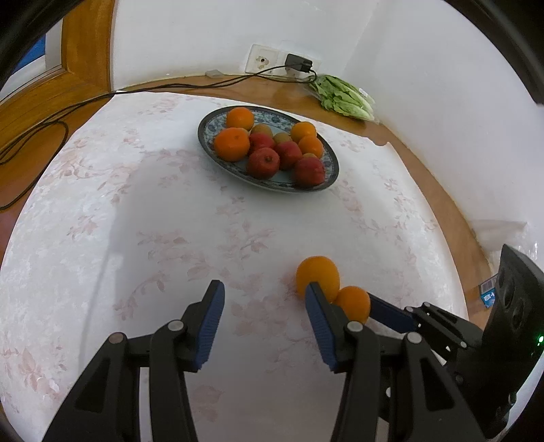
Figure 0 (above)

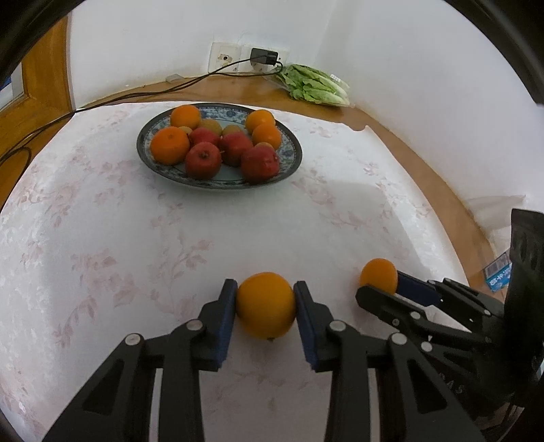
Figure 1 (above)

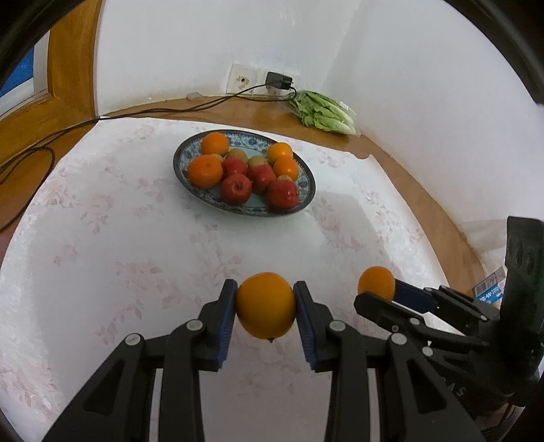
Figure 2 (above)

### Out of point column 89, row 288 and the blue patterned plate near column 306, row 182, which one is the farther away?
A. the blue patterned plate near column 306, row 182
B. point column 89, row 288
A

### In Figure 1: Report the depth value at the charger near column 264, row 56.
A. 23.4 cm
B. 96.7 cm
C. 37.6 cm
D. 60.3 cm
C

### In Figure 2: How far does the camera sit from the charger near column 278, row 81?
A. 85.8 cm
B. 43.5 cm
B

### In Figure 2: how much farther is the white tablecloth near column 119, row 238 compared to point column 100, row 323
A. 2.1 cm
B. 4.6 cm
B

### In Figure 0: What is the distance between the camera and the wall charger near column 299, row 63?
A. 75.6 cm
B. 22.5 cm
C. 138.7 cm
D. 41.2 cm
D

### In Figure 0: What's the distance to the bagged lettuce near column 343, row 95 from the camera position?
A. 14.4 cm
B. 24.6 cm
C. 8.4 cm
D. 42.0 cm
D

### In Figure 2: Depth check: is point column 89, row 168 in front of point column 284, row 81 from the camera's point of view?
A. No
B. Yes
B

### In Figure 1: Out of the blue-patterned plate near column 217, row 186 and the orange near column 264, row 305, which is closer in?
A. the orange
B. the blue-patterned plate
A

